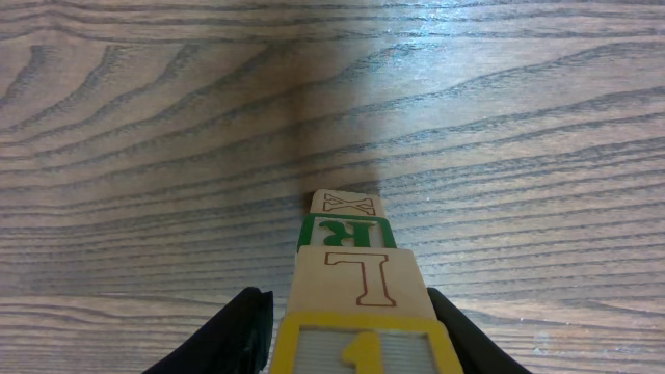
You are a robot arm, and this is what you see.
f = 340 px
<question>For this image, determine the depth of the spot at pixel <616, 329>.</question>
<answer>approx. 17.5 centimetres</answer>
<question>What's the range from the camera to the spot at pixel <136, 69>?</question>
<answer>approx. 13.5 centimetres</answer>
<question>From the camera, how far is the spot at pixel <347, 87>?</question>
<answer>approx. 13.6 centimetres</answer>
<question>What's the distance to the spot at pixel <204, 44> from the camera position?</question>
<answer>approx. 13.2 centimetres</answer>
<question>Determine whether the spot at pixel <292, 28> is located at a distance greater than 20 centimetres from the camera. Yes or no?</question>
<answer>no</answer>
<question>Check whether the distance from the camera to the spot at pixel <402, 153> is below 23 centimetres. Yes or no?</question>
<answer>yes</answer>
